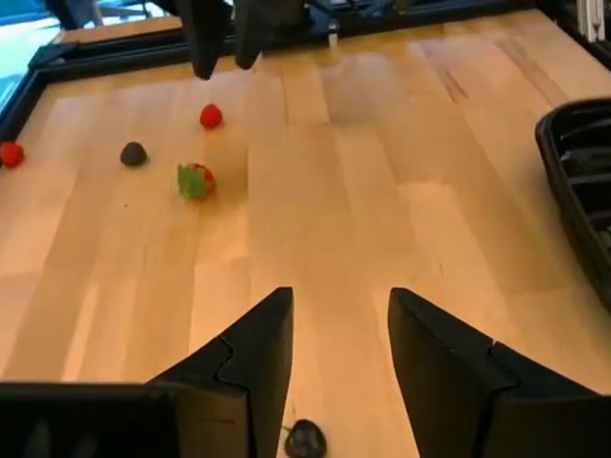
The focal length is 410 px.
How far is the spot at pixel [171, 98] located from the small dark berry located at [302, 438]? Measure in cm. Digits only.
45.1

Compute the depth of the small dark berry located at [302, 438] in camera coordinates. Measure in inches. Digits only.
10.0

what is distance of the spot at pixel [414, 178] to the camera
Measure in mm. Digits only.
399

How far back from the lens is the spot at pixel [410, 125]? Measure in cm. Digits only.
45.0

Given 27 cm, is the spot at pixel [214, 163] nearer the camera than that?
No

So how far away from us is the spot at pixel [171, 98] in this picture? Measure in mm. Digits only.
540

